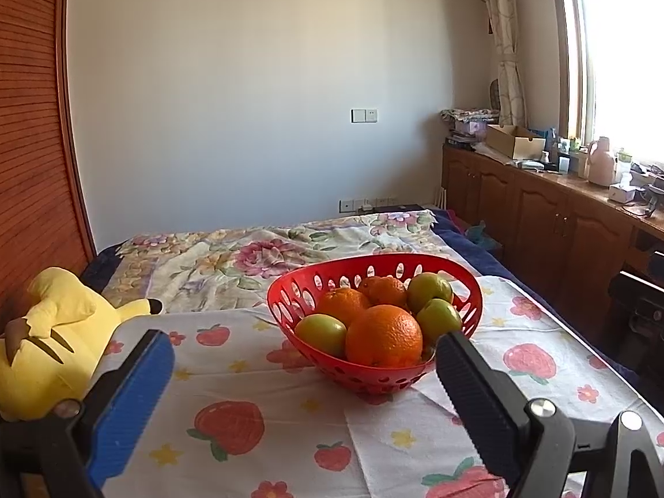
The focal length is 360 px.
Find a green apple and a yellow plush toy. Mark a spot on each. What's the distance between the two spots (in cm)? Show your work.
Green apple: pixel (425, 287), depth: about 39.5 cm
Yellow plush toy: pixel (44, 359), depth: about 47.0 cm
Offset in the image plane: about 61.8 cm
Depth offset = 47.0 - 39.5 = 7.5 cm
Straight-line distance = sqrt(offset in the image plane^2 + depth offset^2) = sqrt(61.8^2 + 7.5^2) = 62.3 cm
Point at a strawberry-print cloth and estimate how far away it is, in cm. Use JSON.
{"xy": [266, 482], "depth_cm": 26.4}
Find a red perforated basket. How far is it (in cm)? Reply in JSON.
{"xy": [294, 295], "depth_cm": 44.1}
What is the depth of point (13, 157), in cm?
71.5
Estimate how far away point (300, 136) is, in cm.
215.3
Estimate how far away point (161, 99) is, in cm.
191.3
